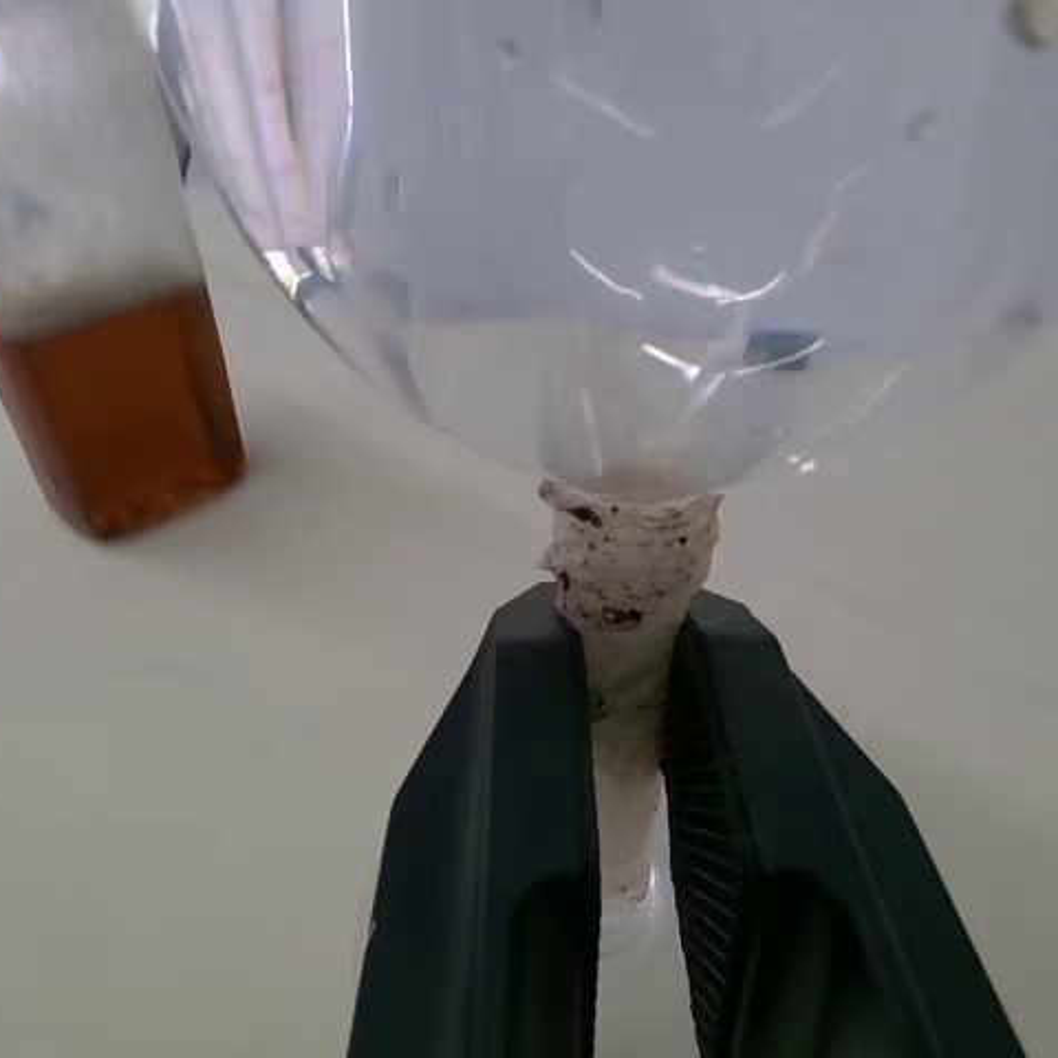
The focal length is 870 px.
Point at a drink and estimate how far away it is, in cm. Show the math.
Position in the image: (117, 402)
Edge pixels: (25, 443), (228, 391)
Apparent size = √((228 - 25)² + (443 - 391)²) = 210 px
Physical size ≈ 5.6 cm
Distance from the camera = focal length × physical size / apparent size = 870 × 5.6 / 210 = 23.2 cm
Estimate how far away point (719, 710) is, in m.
0.070
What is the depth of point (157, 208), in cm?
22.9
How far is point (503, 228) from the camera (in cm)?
7.4
